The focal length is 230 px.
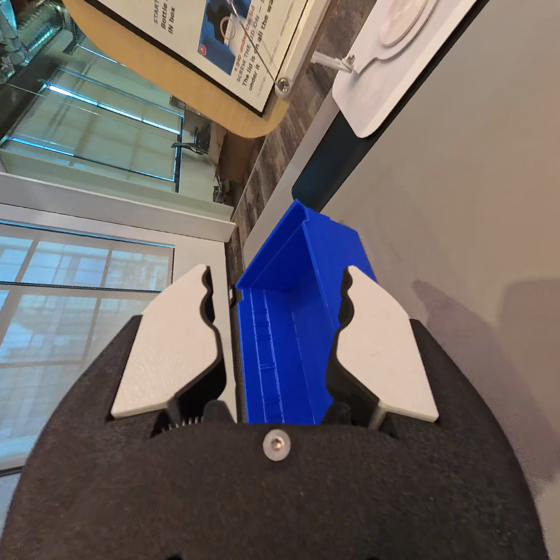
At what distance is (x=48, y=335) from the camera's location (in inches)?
86.54

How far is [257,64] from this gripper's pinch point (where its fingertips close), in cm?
22.6

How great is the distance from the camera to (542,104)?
17.1cm

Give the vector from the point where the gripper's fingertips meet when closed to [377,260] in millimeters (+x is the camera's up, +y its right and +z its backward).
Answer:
(16, 119, -139)

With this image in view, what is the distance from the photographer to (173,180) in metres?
3.96

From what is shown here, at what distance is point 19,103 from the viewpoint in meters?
3.27

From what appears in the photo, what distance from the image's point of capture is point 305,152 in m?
0.45

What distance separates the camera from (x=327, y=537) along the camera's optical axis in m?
0.04

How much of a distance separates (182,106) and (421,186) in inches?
235.43

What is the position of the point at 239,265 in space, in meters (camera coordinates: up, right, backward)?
(0.191, -0.525, -3.053)

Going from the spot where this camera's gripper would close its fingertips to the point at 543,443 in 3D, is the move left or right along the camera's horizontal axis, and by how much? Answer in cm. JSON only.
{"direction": "right", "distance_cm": 17.5}

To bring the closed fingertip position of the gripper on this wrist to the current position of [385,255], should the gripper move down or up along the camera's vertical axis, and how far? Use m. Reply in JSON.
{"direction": "up", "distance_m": 0.021}

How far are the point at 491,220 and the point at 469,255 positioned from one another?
0.098ft

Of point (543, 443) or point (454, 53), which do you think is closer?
point (543, 443)

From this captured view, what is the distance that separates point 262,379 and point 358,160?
0.34 m

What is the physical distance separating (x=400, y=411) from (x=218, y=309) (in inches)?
120.56

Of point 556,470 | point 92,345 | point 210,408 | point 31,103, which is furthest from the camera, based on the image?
point 31,103

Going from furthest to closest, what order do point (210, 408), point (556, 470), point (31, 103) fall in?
1. point (31, 103)
2. point (556, 470)
3. point (210, 408)

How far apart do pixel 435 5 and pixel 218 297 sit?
3045mm

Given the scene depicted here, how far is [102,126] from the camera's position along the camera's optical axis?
12.728 feet

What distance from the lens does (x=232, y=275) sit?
328.0 centimetres

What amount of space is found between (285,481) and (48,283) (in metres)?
3.35

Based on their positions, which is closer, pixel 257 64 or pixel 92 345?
pixel 257 64

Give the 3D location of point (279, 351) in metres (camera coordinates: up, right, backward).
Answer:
(-0.116, -0.001, -0.383)

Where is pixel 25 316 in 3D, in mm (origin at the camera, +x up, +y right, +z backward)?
(-337, -2381, -2196)

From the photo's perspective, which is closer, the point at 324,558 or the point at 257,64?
the point at 324,558

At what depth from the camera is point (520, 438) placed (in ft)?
0.54
